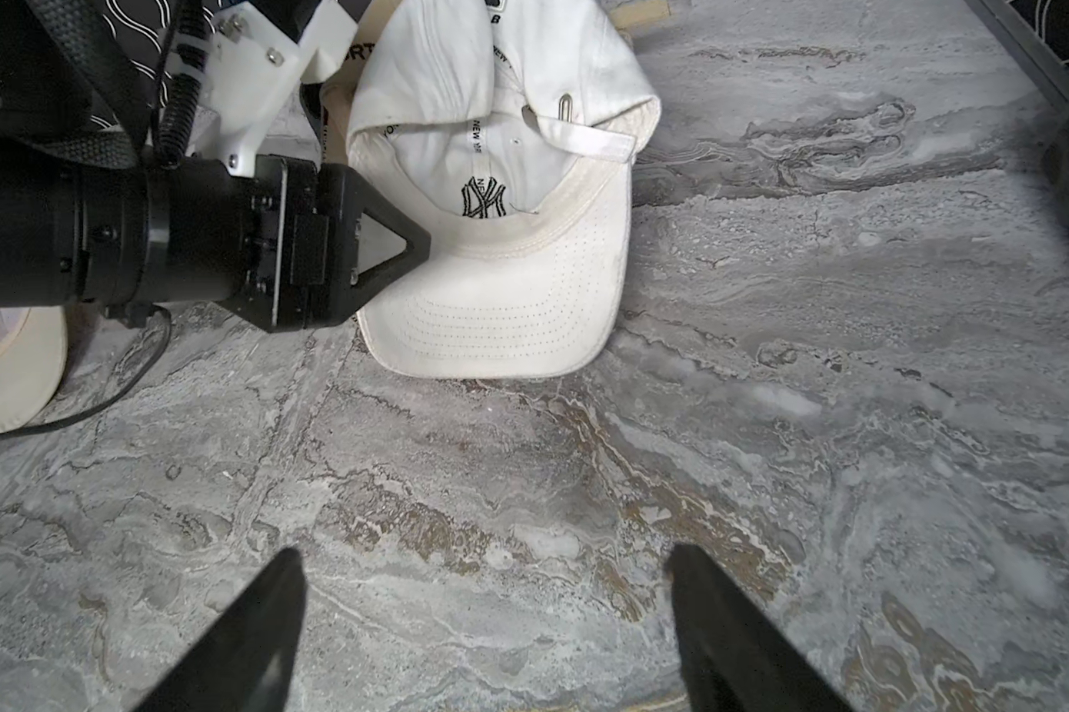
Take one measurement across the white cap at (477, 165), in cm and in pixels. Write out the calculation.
Actual size ≈ 17.4 cm
Endpoints: (349, 138), (630, 199)
Size in pixels = √((630 - 349)² + (199 - 138)²) = 288 px
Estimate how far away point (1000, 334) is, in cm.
28.0
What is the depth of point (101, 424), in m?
0.45
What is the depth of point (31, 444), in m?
0.47
